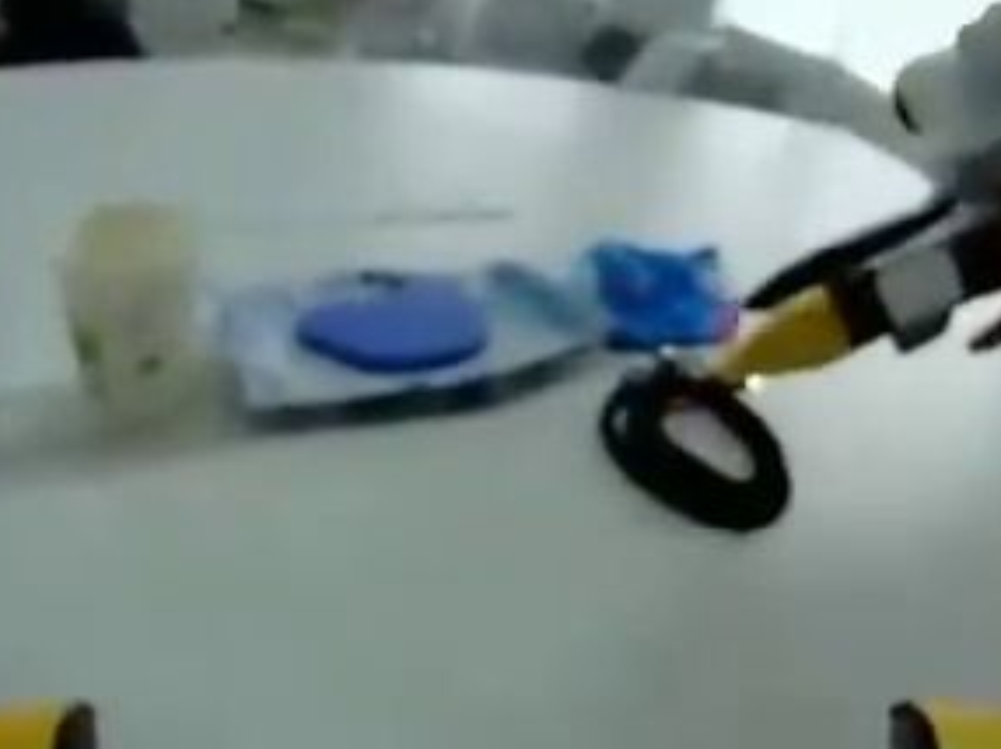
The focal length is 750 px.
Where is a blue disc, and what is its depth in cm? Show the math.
Location: (393, 327)
Edges: (299, 325), (488, 325)
Apparent size = 488 − 299 = 189 px
Real size ≈ 10.3 cm
Distance = focal length × real size / apparent size = 750 × 10.3 / 189 = 40.9 cm
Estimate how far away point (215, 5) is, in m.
2.604
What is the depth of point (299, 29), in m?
2.828
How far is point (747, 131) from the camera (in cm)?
130.6
